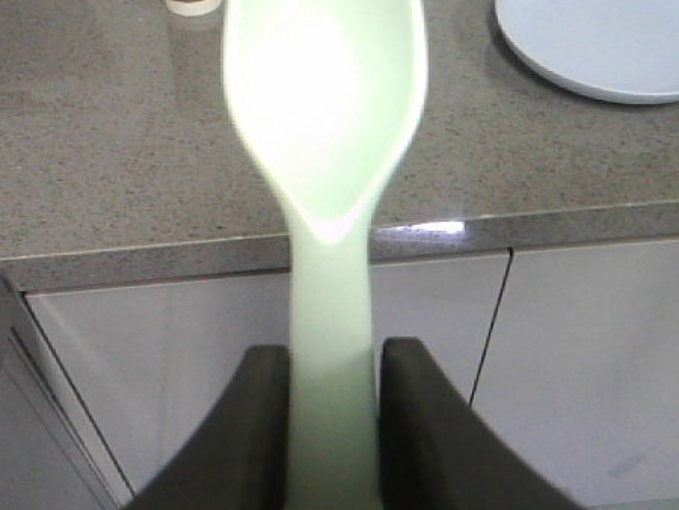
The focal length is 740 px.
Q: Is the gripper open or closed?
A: Closed on a handle
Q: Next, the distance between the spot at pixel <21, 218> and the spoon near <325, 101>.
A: About 489 mm.
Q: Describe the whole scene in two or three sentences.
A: A pale green, spoon-shaped object is held upright close to the camera, with blurry dark gripper fingers on either side of its handle. Behind it is a speckled grey-brown countertop with part of a pale round plate-like item at the top right and the base of another item at the top left. Below the countertop are plain light grey cabinet fronts.
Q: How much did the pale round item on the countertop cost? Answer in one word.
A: Unknown
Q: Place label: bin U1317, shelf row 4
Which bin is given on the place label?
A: The label gives bin U1317.
